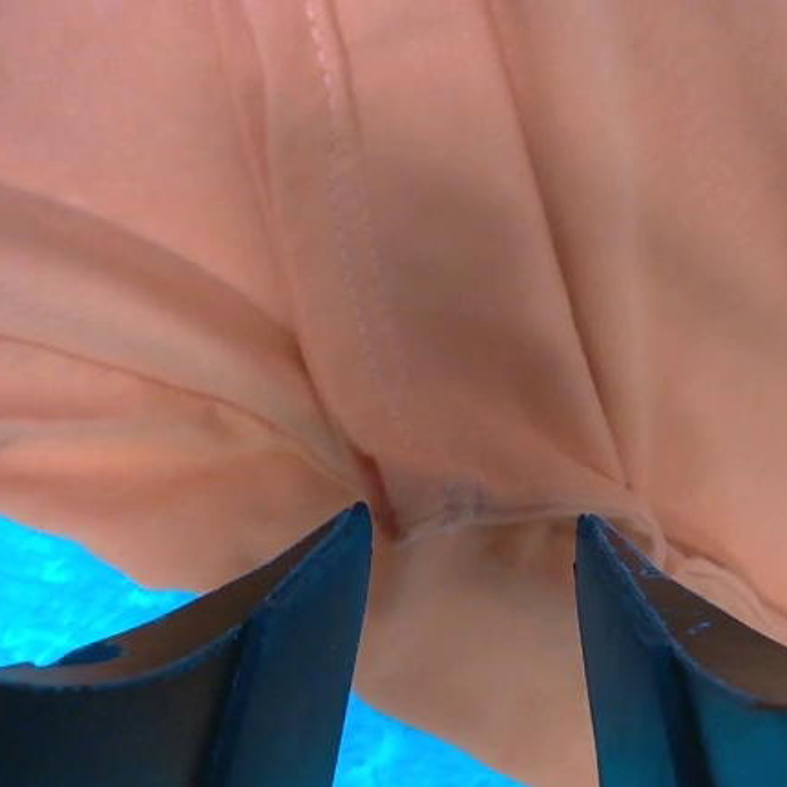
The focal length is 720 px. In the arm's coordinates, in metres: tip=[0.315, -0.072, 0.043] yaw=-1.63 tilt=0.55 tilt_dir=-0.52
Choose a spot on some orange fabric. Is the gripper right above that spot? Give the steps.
Orange fabric: pixel (718, 274)
Spot straight below the gripper: (446, 474)
Offset right in the image ≈ 0.069 m
Offset up in the image ≈ 0.045 m
Image right, in the arm's axes = (cos(yaw), sin(yaw)) = (cos(-1.63), sin(-1.63)) = (-0.059, -0.998)
Image up, in the arm's axes = (-sin(yaw), cos(yaw)) = (0.998, -0.059)
Move = offset right × image right + offset up × image up = 0.069 × (-0.059, -0.998) + 0.045 × (0.998, -0.059) = (0.041, -0.072) m
New position = tip + move = (0.315, -0.072) + (0.041, -0.072) = (0.356, -0.144) m
Length of the move = √(0.041² + (-0.072)²) = 0.083 m
Lined up (within 0.02 m)? 0.083 ≥ 0.02, so no
